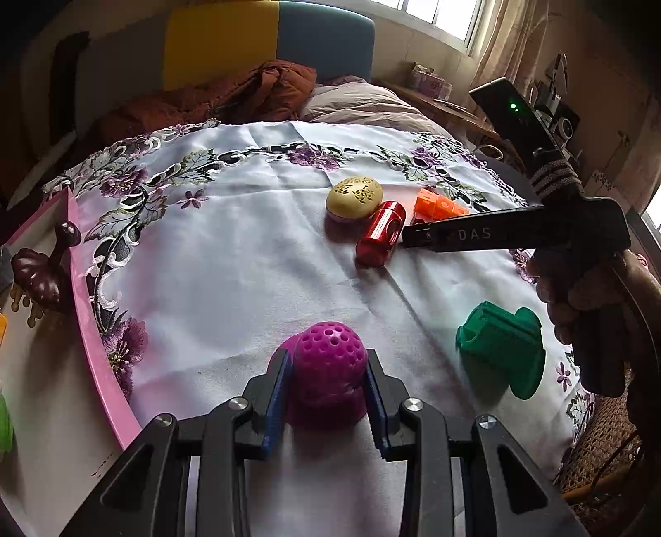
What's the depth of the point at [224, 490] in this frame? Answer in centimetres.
It's about 4.2 cm away.
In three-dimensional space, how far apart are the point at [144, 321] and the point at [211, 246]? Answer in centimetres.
About 7.1 cm, straight-line.
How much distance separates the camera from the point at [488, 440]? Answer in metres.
About 0.054 m from the camera.
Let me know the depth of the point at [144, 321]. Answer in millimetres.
Somewhere near 126 mm.
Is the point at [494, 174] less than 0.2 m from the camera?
no
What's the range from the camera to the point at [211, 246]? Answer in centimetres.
About 16.7 cm.
